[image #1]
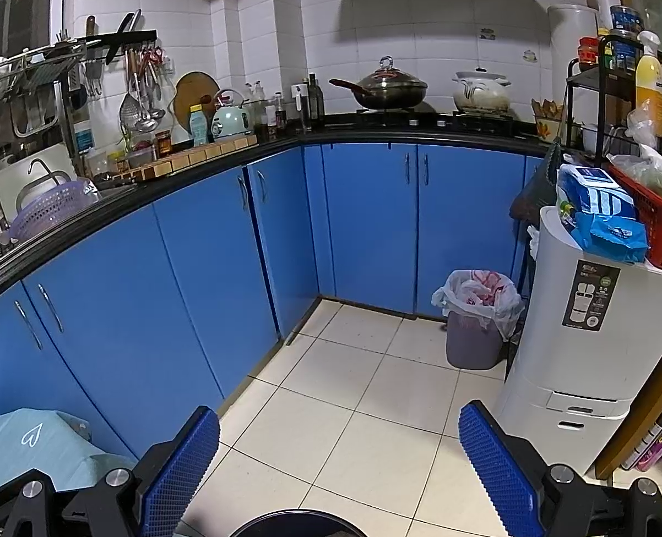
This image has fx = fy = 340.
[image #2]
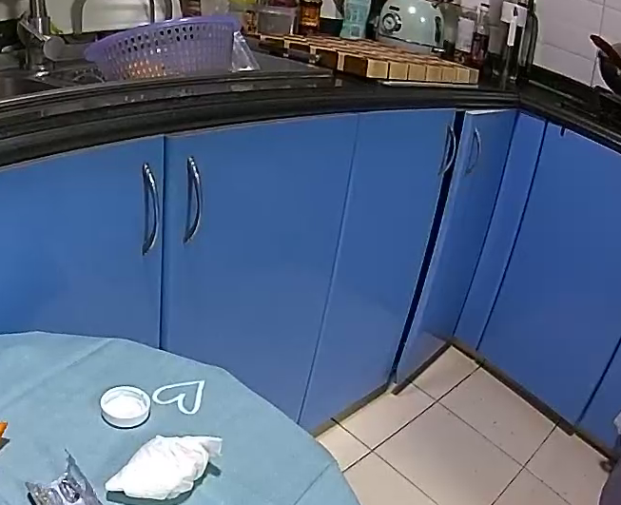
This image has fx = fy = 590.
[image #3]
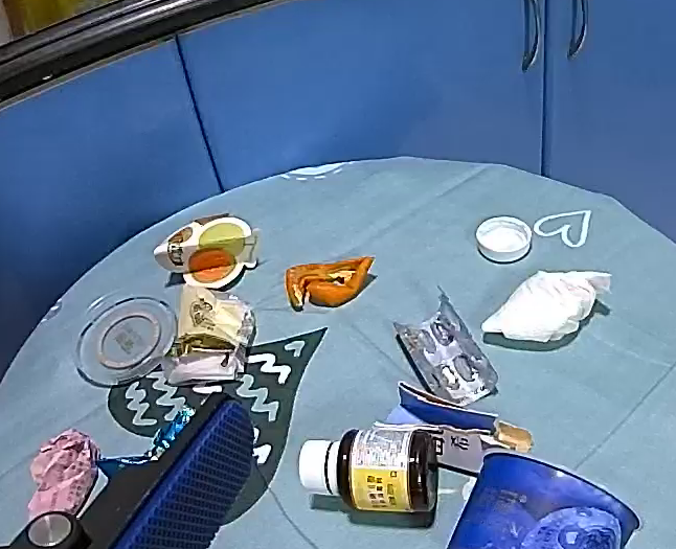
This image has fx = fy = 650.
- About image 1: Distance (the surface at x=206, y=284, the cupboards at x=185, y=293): 0.081 m
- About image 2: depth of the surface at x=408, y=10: 1.491 m
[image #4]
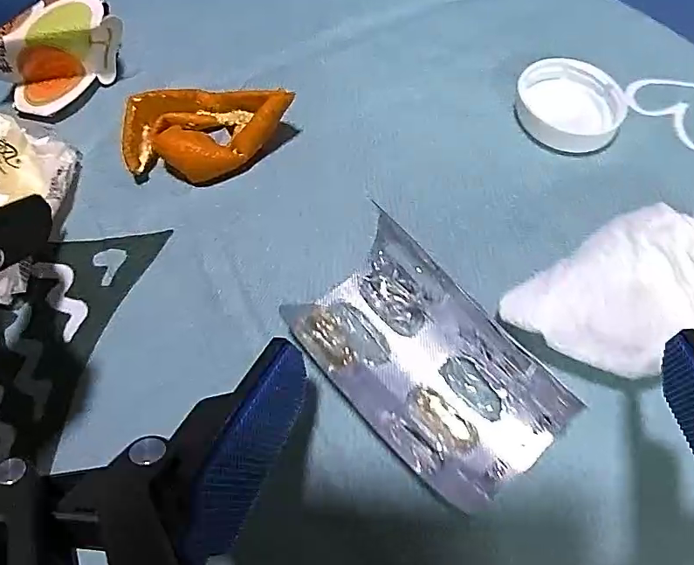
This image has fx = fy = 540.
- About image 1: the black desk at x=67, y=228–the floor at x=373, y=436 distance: 0.977 m
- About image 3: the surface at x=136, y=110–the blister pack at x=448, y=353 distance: 0.327 m
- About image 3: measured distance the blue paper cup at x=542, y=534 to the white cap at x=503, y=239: 0.263 m
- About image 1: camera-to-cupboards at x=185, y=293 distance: 0.863 m
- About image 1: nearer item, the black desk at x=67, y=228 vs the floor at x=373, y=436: the black desk
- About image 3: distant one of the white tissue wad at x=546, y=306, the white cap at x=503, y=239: the white cap
